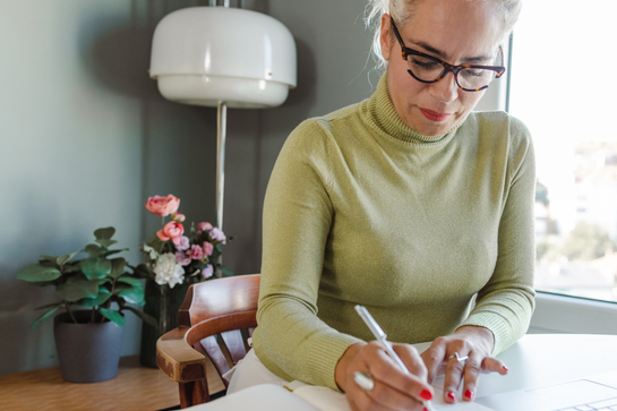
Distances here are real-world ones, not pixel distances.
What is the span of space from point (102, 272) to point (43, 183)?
0.41 metres

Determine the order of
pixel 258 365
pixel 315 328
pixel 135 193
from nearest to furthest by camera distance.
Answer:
pixel 315 328, pixel 258 365, pixel 135 193

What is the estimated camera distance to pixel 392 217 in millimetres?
1104

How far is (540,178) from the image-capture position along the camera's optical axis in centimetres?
185

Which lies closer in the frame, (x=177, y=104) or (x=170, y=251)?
(x=170, y=251)

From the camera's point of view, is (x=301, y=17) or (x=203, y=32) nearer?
(x=203, y=32)

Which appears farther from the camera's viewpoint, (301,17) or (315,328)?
(301,17)

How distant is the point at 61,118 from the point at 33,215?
0.31 meters

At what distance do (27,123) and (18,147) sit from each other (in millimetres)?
75

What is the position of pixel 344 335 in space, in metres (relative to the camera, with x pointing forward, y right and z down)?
(0.81, 0.05, 0.17)

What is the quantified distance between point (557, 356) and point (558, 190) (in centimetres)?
90

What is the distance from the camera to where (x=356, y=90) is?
2.14 m

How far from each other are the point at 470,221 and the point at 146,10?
1.53 meters

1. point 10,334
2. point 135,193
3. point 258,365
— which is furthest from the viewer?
point 135,193

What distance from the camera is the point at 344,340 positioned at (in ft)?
2.55

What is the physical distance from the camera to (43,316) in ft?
5.43

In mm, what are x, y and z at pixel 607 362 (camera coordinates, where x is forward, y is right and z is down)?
(989, 481, 253)

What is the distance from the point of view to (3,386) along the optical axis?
170 centimetres

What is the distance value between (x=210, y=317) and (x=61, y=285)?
0.55 meters

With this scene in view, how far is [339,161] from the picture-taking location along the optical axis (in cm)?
109

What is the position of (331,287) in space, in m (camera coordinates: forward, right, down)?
(1.12, 0.04, 0.15)

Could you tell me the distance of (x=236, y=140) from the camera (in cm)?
248

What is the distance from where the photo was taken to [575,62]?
5.86ft
